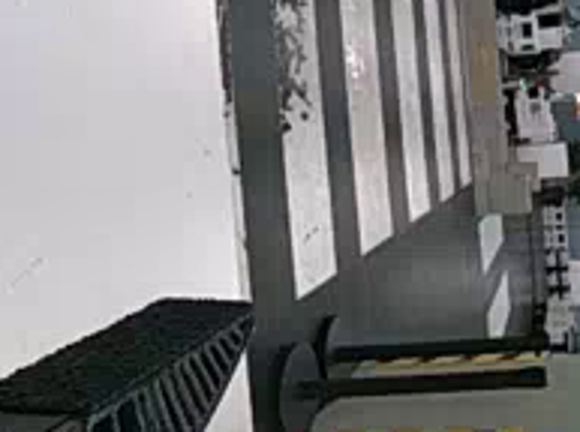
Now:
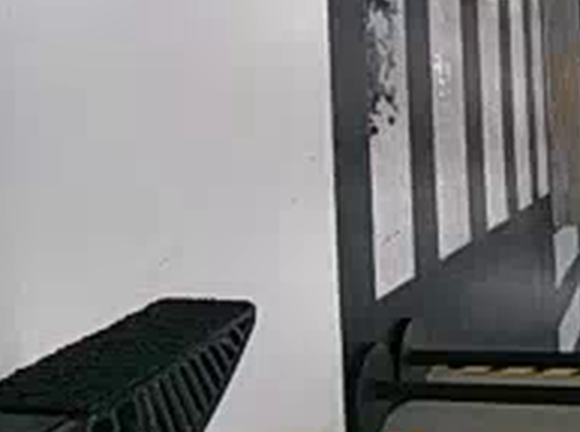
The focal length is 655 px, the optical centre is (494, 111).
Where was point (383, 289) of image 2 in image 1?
[304, 288]
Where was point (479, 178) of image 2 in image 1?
[399, 171]
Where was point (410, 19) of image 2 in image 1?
[319, 12]
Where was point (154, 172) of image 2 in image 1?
[21, 170]
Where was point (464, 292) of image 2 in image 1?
[389, 286]
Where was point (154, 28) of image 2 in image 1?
[13, 17]
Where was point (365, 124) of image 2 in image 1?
[277, 121]
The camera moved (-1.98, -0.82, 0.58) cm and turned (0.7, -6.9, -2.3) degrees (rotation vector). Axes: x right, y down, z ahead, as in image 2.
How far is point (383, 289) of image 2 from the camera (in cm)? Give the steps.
Match in image 1: (304, 288)
Lens distortion: small
With the camera's turn undone = (304, 288) rotated by (-0.7, 6.9, 2.3) degrees = (380, 286)
Shift in x = 380 − 383 = -3 px, too small to triangulate
Depth ≈ 250.6 cm
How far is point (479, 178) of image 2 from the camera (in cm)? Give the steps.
Match in image 1: (399, 171)
Lens distortion: small
With the camera's turn undone = (399, 171) rotated by (-0.7, 6.9, 2.3) degrees = (476, 176)
Shift in x = 476 − 479 = -3 px, too small to triangulate
Depth ≈ 391.1 cm
